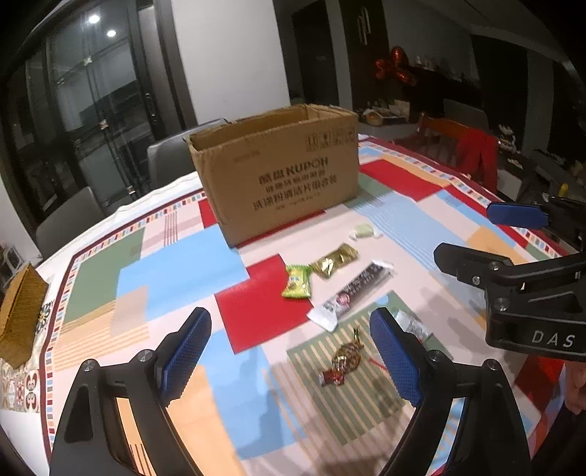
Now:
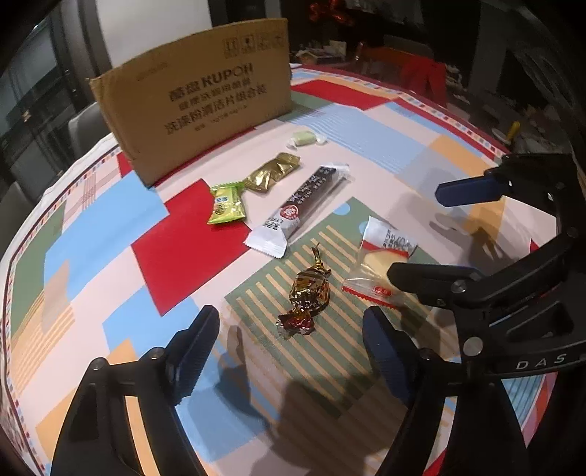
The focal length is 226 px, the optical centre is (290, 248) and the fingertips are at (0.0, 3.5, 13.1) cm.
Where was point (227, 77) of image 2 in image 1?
[307, 168]
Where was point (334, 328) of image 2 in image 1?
[357, 385]
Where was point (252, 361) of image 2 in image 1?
[296, 396]
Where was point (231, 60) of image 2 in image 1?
[311, 153]
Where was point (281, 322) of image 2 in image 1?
[322, 375]
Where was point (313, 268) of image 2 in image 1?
[352, 343]
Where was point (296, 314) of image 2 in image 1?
[334, 371]
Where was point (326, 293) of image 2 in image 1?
[357, 361]
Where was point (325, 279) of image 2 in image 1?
[358, 352]
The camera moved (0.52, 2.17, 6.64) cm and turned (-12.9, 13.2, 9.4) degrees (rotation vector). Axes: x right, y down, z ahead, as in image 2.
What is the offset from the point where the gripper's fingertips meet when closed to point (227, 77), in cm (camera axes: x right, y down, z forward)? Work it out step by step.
Match in image 1: (307, 168)
Lens distortion: too large to triangulate
Estimated depth ≈ 19.0 cm
Right of the camera ≈ -7.0 cm
Down from the camera ≈ -19.0 cm
From the fingertips = (right, down, depth) − fingertips = (-7.0, -19.0, 19.0) − (0.0, 3.5, 13.1) = (-7.0, -22.5, 5.9) cm
Would closing now pinch that exact spot? no
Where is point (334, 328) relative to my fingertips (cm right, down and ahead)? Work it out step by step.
Match in image 1: (357, 385)
Lens distortion: too large to triangulate
Estimated depth ≈ 13.1 cm
Right of the camera ≈ 2.7 cm
Down from the camera ≈ 4.9 cm
From the fingertips = (right, down, depth) − fingertips = (2.7, 4.9, 13.1) − (0.0, 3.5, 13.1) = (2.7, 1.4, 0.0) cm
Would closing now pinch that exact spot? maybe
